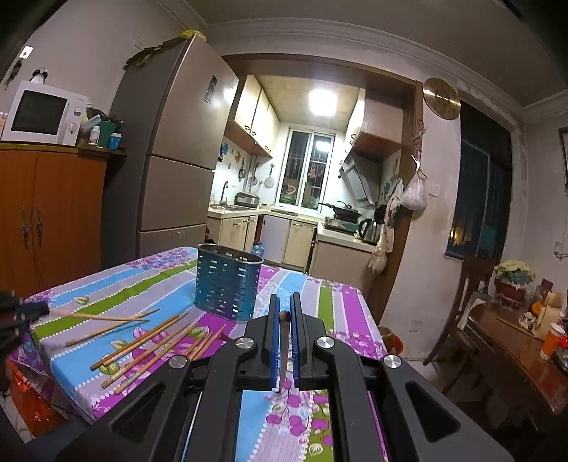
greater camera distance (the chair near column 462, row 301, the fridge near column 170, row 156): the chair
greater camera distance (point column 199, row 127, the striped floral tablecloth near column 117, row 284): point column 199, row 127
greater camera distance (point column 272, row 147, the blue perforated metal utensil holder near column 227, row 283): point column 272, row 147
greater camera distance (point column 317, row 125, point column 147, row 355): point column 317, row 125
greater camera distance (point column 153, row 134, point column 151, row 292): point column 153, row 134
point column 315, row 151 z distance from camera: 136 in
3D dist the fridge near column 170, row 156 to the striped floral tablecloth near column 117, row 284: 28 in
